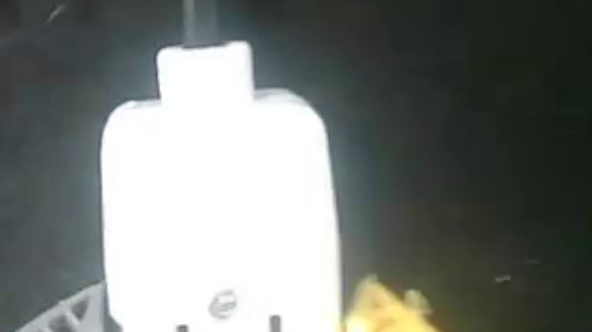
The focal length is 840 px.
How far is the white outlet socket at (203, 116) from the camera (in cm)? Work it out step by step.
Real span ≈ 2.7 cm
Endpoints: (107, 124), (312, 108)
Apparent span = √((312 − 107)² + (124 − 108)²) = 206 px
Depth = focal length × real span ÷ apparent span = 840 × 2.7 ÷ 206 = 11.0 cm
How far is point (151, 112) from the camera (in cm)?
10.9
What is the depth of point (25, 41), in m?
0.120
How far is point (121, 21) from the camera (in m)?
0.119
